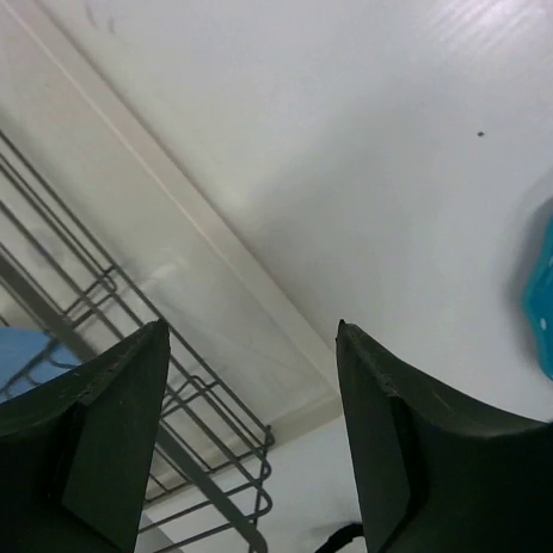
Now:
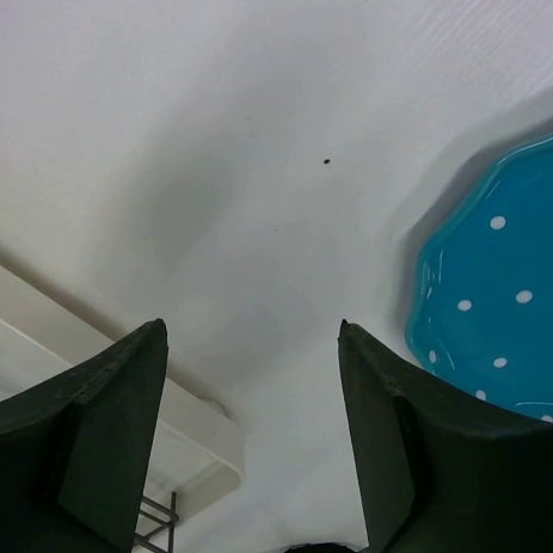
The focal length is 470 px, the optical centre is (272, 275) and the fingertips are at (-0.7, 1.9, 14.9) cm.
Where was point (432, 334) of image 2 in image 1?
[546, 303]
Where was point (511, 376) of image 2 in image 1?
out of view
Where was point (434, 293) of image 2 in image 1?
out of view
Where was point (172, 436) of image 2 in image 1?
[301, 360]
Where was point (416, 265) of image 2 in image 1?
[543, 235]
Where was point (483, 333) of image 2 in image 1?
out of view
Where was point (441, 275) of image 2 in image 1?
out of view
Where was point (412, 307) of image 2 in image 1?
[532, 274]
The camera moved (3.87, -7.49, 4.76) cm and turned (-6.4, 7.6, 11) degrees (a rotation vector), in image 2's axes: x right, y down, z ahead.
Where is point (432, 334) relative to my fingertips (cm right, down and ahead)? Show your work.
Same point in image 1: (546, 303)
Lens distortion: small
With the camera's turn undone = (546, 303) rotated by (6.4, -7.6, -11) degrees = (465, 207)
Shift in y = 207 - 334 = -127 px
Pixels from centre = 207 - 275 = -68 px
Depth = (focal length * move down - pixels from centre * move ahead) / shift = (470 * (-7.49) - (-68) * 4.76) / (-127) = (-3520.3 - (-323.68)) / (-127) = -3196.62 / (-127) = 25.2 cm
Right of the camera = (x - centre x) * depth / focal length = (432 - 272) * 25.2 / 470 = 8.6 cm
Down from the camera = (y - centre y) * depth / focal length = (334 - 275) * 25.2 / 470 = 3.2 cm
Offset = (right, down, depth) - fingertips = (8.6, 3.2, 25.2) - (-0.7, 1.9, 14.9) = (9.3, 1.3, 10.3) cm
If I closed now, would that point be between the fingertips? no
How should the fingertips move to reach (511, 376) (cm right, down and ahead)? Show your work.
Same point in image 1: out of view, so can't triangulate
Depth ~ 26.7 cm
Right of the camera ~ 13.8 cm
Down from the camera ~ 5.8 cm
Offset = (right, down, depth) - fingertips = (13.8, 5.8, 26.7) - (-0.7, 1.9, 14.9) = (14.5, 3.9, 11.8) cm
If I closed now, would that point be between the fingertips? no
